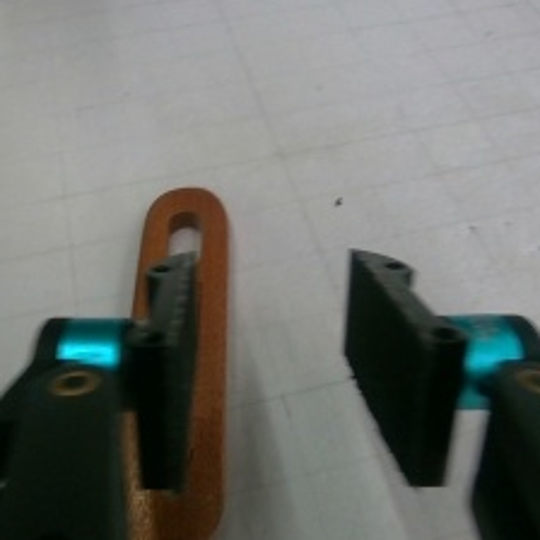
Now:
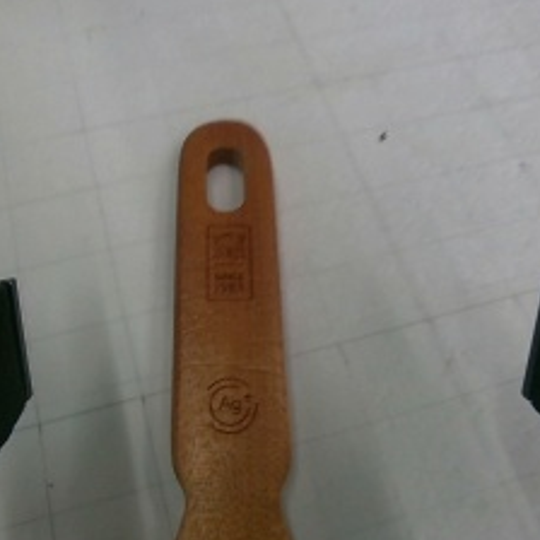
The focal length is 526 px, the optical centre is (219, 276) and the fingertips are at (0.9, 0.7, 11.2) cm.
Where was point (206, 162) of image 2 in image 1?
[168, 225]
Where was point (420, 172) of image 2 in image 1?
[372, 235]
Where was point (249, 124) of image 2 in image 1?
[211, 190]
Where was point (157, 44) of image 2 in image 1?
[137, 121]
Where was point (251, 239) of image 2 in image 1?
[202, 296]
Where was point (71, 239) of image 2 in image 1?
[42, 294]
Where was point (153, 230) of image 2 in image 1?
[117, 286]
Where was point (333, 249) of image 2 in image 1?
[284, 306]
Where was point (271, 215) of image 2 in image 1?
[222, 274]
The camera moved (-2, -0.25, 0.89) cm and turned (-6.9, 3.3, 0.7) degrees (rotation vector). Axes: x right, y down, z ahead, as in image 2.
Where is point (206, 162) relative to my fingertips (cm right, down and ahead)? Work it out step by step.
In image 1: (168, 225)
Lens distortion: small
Without the rotation = (168, 225) rotated by (6.9, -3.3, -0.7) degrees = (135, 160)
Parallax in x = 135 − 206 = -71 px
Pixels from centre = 135 − 219 = -84 px
Depth = (focal length × move right − pixels from centre × move ahead) / parallax = (526 × (-2) − (-84) × 0.89) / (-71) = (-1052 − (-74.76)) / (-71) = -977.24 / (-71) = 13.8 cm
Right of the camera = (x − centre x) × depth / focal length = (206 − 219) × 13.8 / 526 = -0.3 cm
Down from the camera = (y − centre y) × depth / focal length = (162 − 276) × 13.8 / 526 = -3.0 cm
From the fingertips = (right, down, depth) − fingertips = (-0.3, -3.0, 13.8) − (0.9, 0.7, 11.2) = (-1.2, -3.7, 2.6) cm
Would the fingertips close on that exact spot? no
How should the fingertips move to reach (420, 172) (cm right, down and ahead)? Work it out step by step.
In image 1: (372, 235)
Lens distortion: small
Without the rotation = (372, 235) rotated by (6.9, -3.3, -0.7) degrees = (341, 170)
Parallax in x = 341 − 420 = -79 px
Pixels from centre = 341 − 219 = 122 px
Depth = (focal length × move right − pixels from centre × move ahead) / parallax = (526 × (-2) − 122 × 0.89) / (-79) = (-1052 − 108.58) / (-79) = -1160.58 / (-79) = 14.7 cm
Right of the camera = (x − centre x) × depth / focal length = (420 − 219) × 14.7 / 526 = 5.6 cm
Down from the camera = (y − centre y) × depth / focal length = (172 − 276) × 14.7 / 526 = -2.9 cm
From the fingertips = (right, down, depth) − fingertips = (5.6, -2.9, 14.7) − (0.9, 0.7, 11.2) = (4.7, -3.6, 3.5) cm
Would the fingertips close on that exact spot? no
